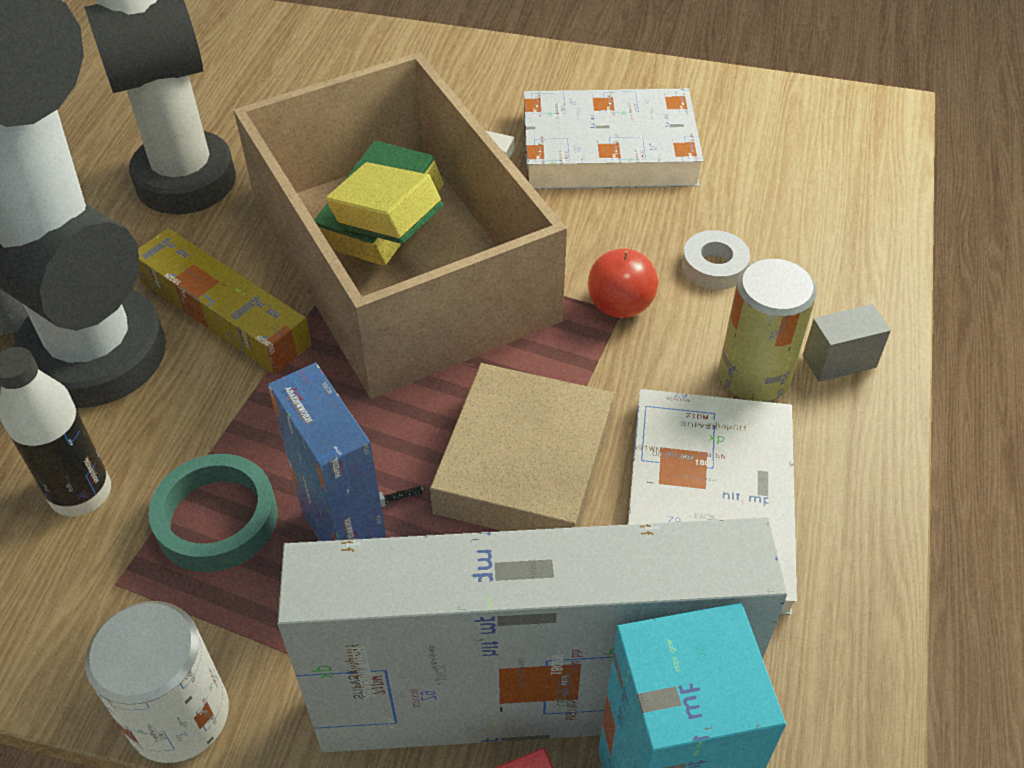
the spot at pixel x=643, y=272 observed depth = 104 centimetres.
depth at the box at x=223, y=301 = 104 centimetres.
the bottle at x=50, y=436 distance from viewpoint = 86 centimetres.
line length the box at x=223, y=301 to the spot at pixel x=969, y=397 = 163 centimetres.
